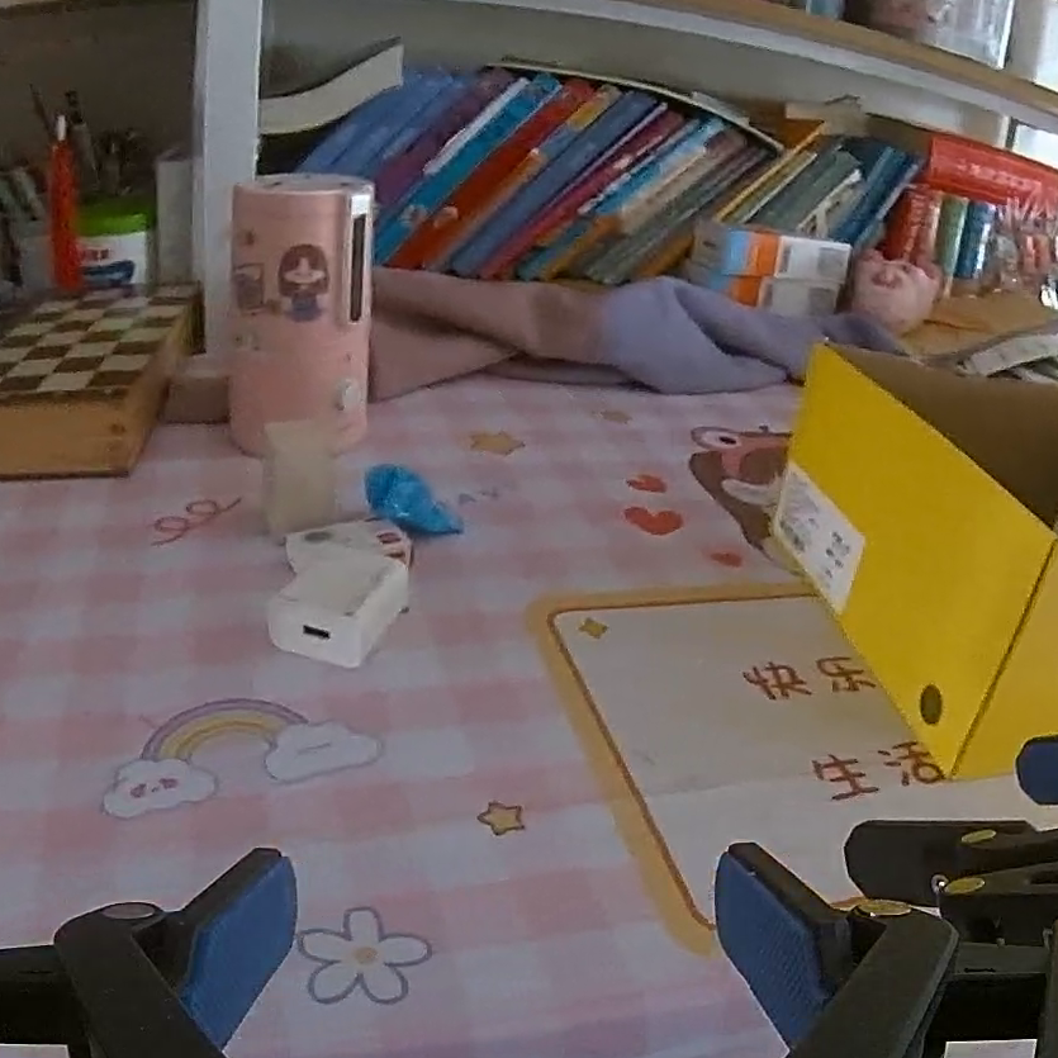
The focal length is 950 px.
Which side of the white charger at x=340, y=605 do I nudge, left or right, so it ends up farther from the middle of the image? right
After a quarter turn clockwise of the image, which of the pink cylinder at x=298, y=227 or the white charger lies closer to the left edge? the white charger
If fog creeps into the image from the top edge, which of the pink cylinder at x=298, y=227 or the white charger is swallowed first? the pink cylinder
